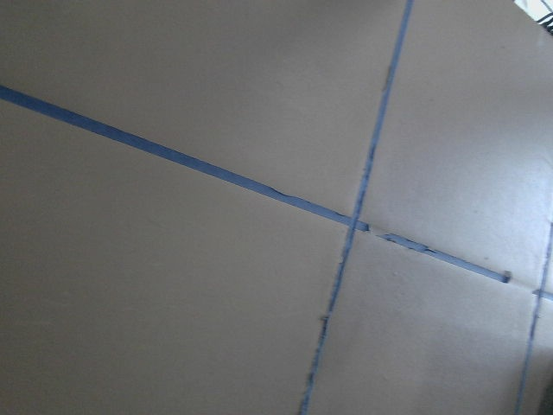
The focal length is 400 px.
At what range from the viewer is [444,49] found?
0.528 meters

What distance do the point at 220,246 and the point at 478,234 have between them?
1.242 feet

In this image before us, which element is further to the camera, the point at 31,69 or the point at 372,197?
the point at 372,197

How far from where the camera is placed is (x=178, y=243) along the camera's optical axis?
0.364 m

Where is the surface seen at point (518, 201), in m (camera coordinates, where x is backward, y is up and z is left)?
(-0.603, 0.013, -0.363)

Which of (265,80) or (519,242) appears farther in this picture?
(519,242)

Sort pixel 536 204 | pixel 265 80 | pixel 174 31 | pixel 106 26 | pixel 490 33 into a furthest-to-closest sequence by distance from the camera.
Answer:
pixel 536 204, pixel 490 33, pixel 265 80, pixel 174 31, pixel 106 26

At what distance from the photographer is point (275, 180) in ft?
1.349

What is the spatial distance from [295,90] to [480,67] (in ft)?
1.014

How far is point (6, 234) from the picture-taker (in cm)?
30.3

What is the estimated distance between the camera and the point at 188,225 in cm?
36.9

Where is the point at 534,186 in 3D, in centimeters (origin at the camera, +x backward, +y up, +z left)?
(-62.3, 3.6, -40.0)

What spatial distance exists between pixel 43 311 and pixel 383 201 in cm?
36.2

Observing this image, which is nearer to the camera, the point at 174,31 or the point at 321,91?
the point at 174,31

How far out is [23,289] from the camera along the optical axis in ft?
1.011

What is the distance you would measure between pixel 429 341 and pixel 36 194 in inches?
18.42

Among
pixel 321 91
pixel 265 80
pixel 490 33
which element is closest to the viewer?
pixel 265 80

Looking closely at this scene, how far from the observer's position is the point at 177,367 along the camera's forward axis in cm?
36.3

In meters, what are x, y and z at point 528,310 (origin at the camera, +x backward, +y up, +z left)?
(-0.617, -0.156, -0.387)

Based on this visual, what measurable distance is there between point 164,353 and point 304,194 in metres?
0.206

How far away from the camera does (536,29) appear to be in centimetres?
62.6

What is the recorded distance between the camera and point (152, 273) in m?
0.353

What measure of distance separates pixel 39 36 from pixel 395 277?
43.2 cm
